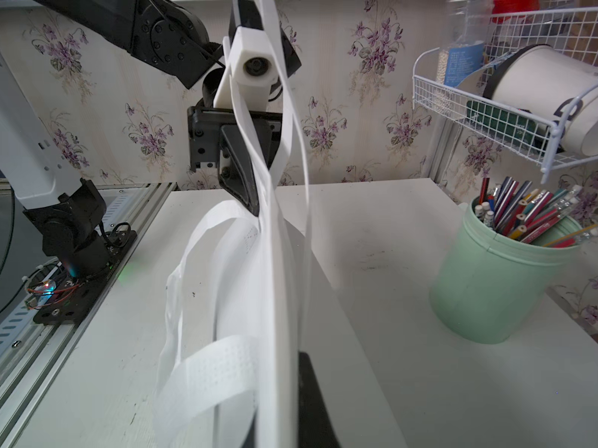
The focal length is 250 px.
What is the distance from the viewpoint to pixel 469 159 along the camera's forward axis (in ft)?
2.052

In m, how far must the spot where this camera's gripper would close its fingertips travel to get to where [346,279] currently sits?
0.347

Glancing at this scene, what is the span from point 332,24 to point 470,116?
346 mm

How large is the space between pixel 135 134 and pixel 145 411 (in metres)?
0.590

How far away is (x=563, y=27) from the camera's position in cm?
31.9

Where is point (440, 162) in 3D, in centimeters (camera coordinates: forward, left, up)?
(69.9, -37.9, 15.6)

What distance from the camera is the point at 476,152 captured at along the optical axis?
0.604 m

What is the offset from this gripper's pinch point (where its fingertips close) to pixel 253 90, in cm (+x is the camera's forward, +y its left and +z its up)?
(10.9, 3.3, 15.3)

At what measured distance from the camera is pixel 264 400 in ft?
0.222

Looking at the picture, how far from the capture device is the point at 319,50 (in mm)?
558

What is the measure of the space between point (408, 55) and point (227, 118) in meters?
0.537

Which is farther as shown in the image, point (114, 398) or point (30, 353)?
point (30, 353)

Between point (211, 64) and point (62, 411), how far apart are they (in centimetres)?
40.4

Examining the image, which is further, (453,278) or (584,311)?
(584,311)

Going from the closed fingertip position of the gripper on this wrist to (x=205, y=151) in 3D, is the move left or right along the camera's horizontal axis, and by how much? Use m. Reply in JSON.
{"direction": "left", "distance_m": 0.088}

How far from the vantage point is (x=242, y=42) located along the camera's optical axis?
0.164 metres

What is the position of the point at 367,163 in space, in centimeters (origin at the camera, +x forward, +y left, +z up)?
(70.9, -18.8, 15.7)

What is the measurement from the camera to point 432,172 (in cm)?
72.2

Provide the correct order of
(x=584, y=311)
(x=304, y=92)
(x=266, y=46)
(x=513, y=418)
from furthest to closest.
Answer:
(x=304, y=92)
(x=584, y=311)
(x=513, y=418)
(x=266, y=46)

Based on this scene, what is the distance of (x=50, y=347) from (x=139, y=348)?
4.96 inches

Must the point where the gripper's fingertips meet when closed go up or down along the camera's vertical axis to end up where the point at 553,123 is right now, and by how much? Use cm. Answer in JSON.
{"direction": "up", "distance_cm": 14.2}

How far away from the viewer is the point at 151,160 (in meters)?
0.661

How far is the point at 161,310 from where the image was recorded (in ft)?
1.252

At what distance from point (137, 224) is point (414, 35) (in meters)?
0.724

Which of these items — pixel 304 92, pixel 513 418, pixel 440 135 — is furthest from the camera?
pixel 440 135

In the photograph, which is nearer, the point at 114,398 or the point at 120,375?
the point at 114,398

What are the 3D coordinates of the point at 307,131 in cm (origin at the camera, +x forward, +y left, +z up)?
(64.9, -2.1, 22.3)
